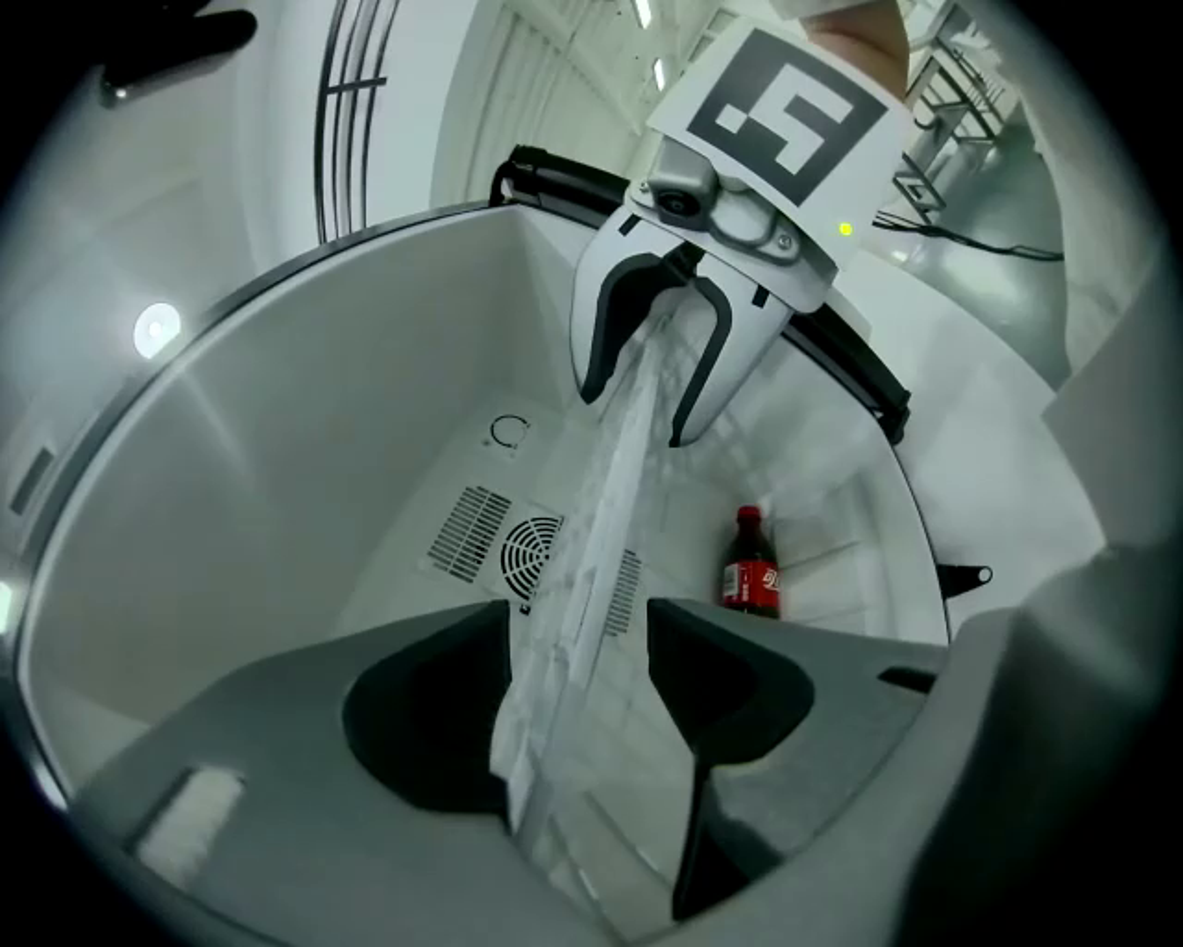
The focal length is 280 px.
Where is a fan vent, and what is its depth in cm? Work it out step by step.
Location: (525, 552)
Edges: (510, 587), (538, 517)
Apparent span = sqrt((538 - 510)^2 + (587 - 517)^2) = 75 px
Physical span ≈ 7.0 cm
Distance = focal length * physical span / apparent span = 280 * 7.0 / 75 = 26.1 cm
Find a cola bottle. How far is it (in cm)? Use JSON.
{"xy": [749, 566], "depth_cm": 25.8}
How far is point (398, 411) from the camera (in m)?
0.17
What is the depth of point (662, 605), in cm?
8.5
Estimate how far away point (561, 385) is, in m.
0.31
